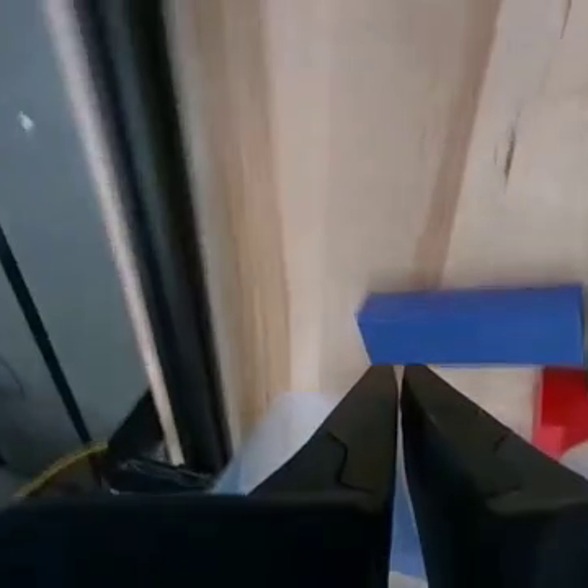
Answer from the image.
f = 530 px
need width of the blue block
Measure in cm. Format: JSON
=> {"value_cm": 2.7}
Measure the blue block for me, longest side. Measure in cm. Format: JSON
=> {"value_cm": 7.4}
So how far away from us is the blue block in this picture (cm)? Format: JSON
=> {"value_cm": 17.7}
